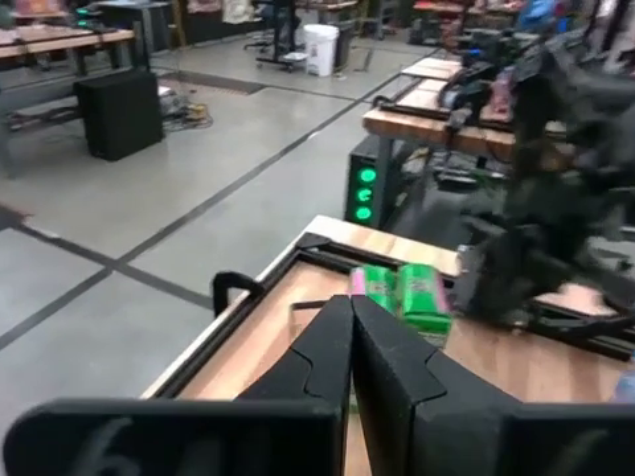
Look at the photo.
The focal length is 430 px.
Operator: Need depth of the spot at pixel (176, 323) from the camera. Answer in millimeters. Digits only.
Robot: 1976
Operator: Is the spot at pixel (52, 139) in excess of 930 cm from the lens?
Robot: nope
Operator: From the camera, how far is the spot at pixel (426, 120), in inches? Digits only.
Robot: 71.9
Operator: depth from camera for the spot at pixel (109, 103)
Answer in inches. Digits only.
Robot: 129.9
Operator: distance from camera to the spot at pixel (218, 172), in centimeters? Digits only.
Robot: 343.5
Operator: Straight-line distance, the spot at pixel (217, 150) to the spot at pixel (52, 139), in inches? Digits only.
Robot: 60.2
